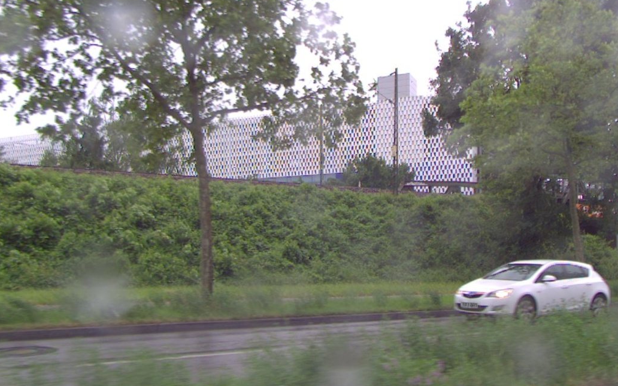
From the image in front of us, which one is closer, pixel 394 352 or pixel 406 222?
pixel 394 352

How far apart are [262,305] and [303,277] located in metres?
14.1

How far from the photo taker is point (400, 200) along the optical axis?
130 ft

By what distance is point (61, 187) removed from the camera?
28.3 m

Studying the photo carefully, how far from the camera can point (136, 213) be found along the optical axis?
27280 mm

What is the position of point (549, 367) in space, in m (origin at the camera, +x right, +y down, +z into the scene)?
(2.48, 1.73, 5.95)

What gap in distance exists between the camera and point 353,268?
1172 inches

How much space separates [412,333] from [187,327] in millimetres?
6503

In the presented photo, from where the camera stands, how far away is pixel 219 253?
26.6 metres

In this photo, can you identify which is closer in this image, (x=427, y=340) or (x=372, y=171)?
(x=427, y=340)

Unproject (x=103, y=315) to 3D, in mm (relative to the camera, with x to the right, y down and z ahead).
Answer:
(-4036, 2313, 11420)

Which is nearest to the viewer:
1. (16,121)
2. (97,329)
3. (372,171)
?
(97,329)

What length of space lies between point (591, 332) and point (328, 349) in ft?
10.8

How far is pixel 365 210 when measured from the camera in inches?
1407

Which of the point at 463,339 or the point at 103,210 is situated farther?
the point at 103,210

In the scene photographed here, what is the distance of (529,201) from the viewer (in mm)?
34328

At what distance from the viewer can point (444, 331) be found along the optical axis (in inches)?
261

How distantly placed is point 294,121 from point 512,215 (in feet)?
72.1

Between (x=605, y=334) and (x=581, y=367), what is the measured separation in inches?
23.8

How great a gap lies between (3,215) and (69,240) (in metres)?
2.70

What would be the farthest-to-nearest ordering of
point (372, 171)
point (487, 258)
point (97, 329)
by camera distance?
1. point (372, 171)
2. point (487, 258)
3. point (97, 329)

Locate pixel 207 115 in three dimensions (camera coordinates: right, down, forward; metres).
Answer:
(-2.47, -1.81, 14.60)

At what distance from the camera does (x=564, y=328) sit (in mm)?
6349
